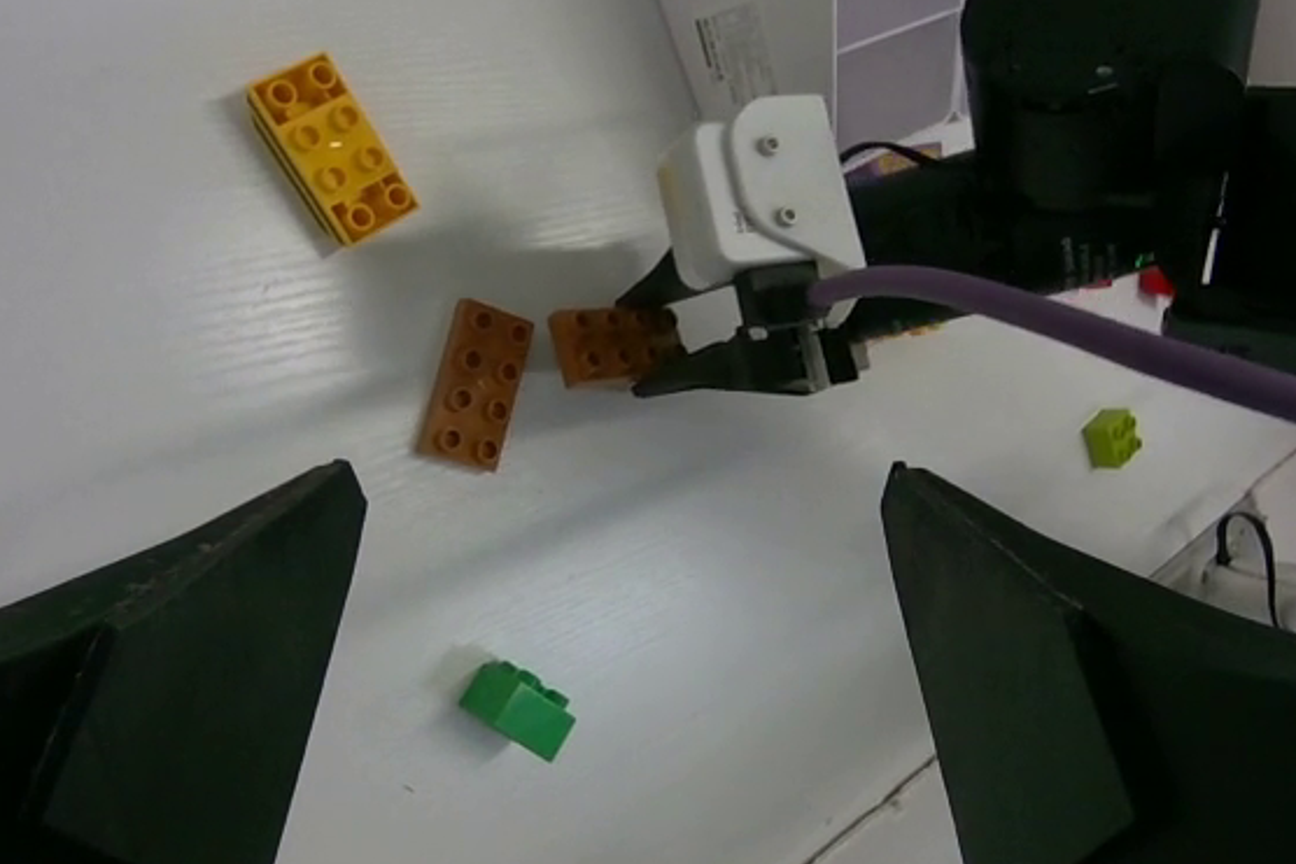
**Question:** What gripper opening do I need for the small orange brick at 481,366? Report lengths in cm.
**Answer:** 3.2 cm

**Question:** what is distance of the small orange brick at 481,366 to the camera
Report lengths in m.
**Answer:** 0.358 m

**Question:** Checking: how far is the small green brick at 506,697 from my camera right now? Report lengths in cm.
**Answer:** 34.0 cm

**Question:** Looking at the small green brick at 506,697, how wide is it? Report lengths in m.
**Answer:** 0.024 m

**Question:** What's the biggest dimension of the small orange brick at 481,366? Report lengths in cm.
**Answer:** 6.2 cm

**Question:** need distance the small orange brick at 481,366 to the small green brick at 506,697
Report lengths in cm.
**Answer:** 12.6 cm

